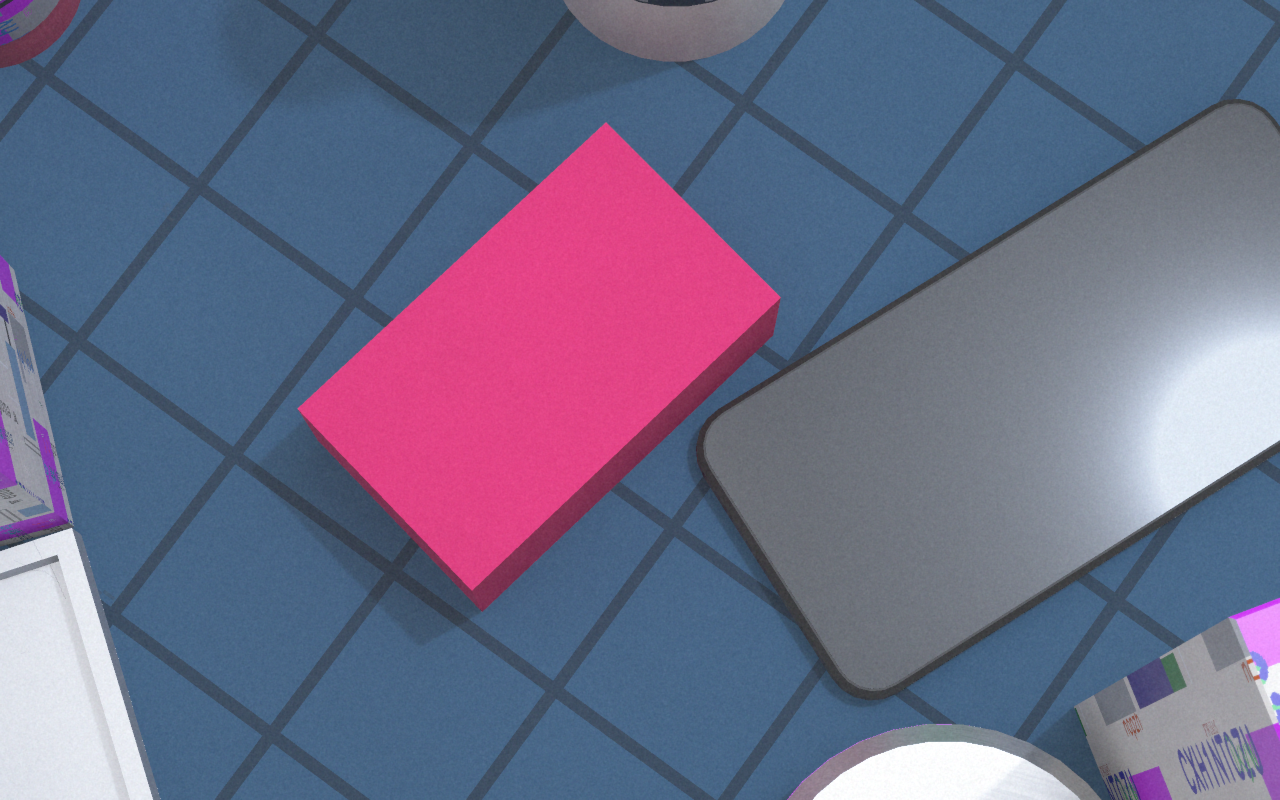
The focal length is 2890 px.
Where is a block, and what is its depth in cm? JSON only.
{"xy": [543, 366], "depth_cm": 61.8}
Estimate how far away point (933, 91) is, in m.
0.670
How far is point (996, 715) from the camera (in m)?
0.643
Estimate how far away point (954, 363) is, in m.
0.649
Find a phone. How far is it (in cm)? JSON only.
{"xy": [1019, 409], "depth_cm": 64.7}
